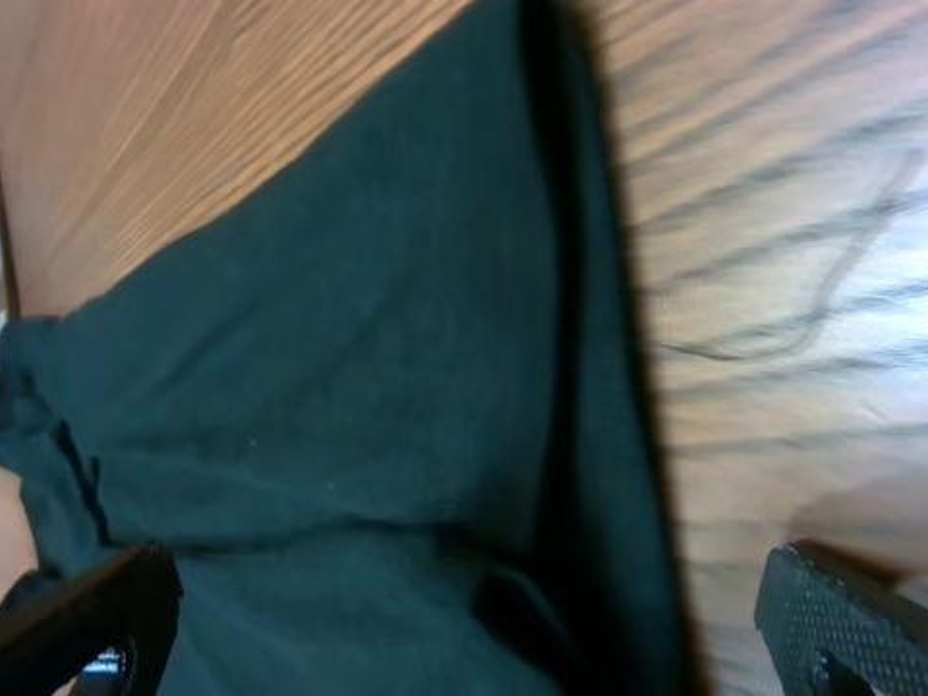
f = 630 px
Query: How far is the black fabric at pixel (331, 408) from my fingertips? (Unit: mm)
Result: 99
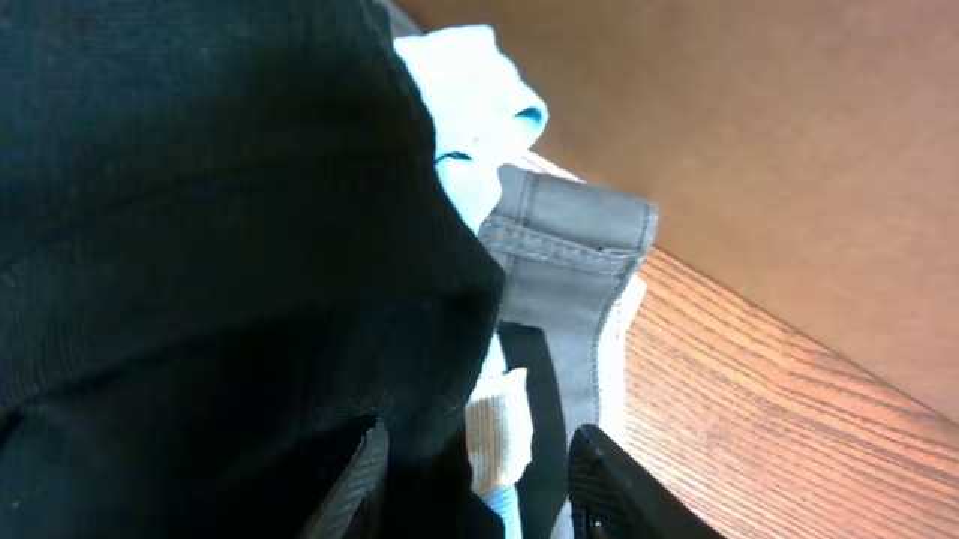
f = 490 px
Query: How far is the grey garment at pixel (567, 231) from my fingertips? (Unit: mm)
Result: 68
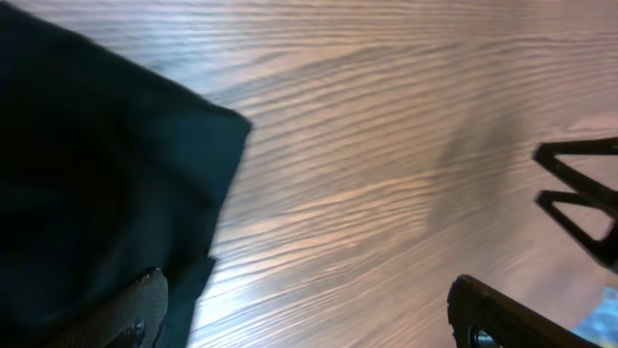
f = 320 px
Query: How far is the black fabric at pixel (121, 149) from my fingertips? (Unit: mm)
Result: 158
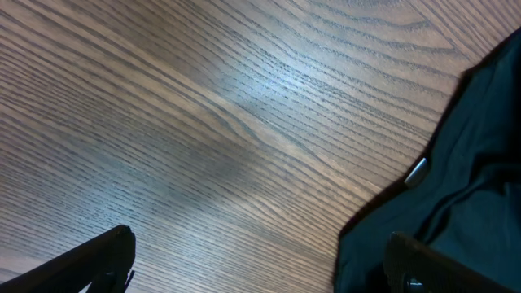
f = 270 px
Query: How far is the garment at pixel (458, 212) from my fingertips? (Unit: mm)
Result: 233
